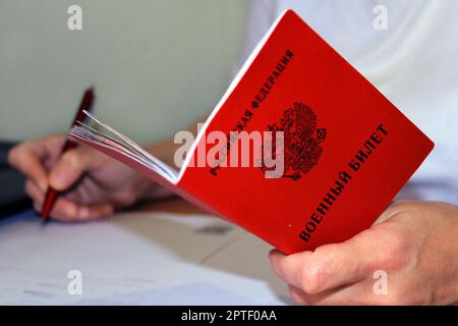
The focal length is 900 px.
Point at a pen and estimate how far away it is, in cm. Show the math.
Pixel: (66, 148)
Edge pixels: (42, 223), (91, 88)
Span in pixels = √((91 − 42)² + (223 − 88)²) = 144 px
True span ≈ 11.5 cm
Depth = focal length × true span ÷ span in pixels = 900 × 11.5 ÷ 144 = 71.9 cm
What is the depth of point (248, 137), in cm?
44.2
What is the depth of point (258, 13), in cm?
79.1
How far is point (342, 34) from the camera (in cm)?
71.2
